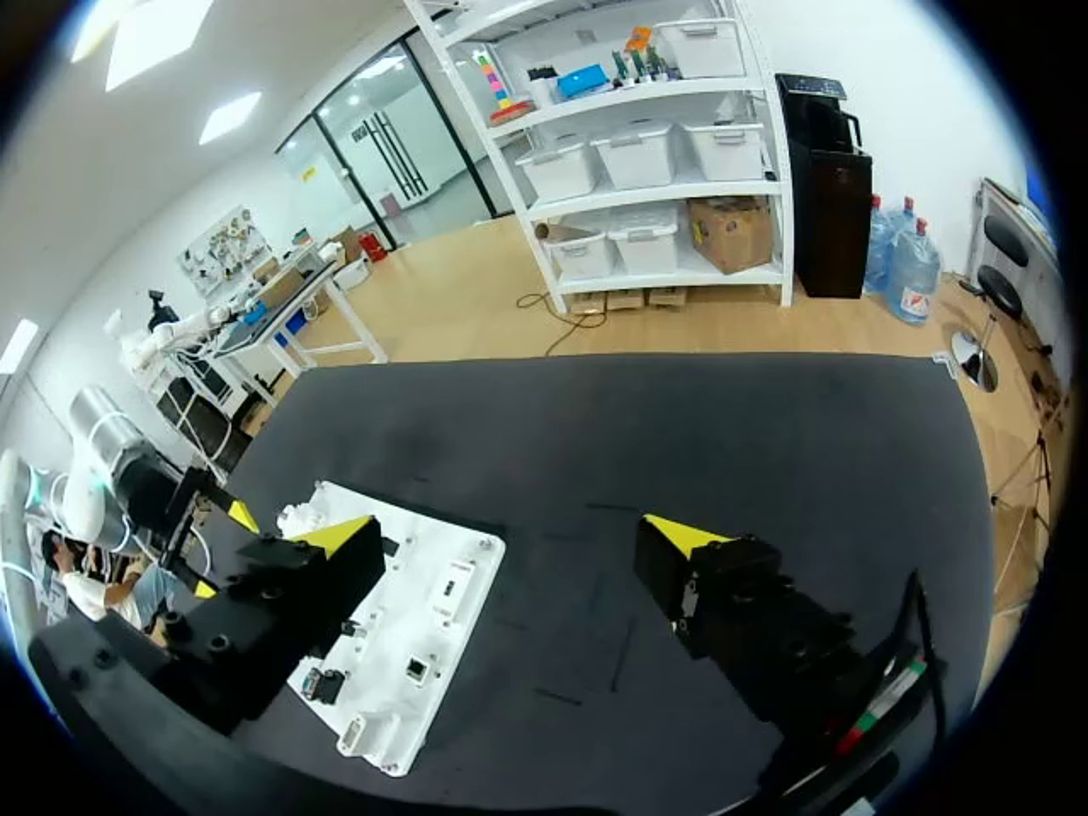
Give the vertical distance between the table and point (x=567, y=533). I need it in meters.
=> 0.000 m
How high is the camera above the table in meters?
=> 0.271 m
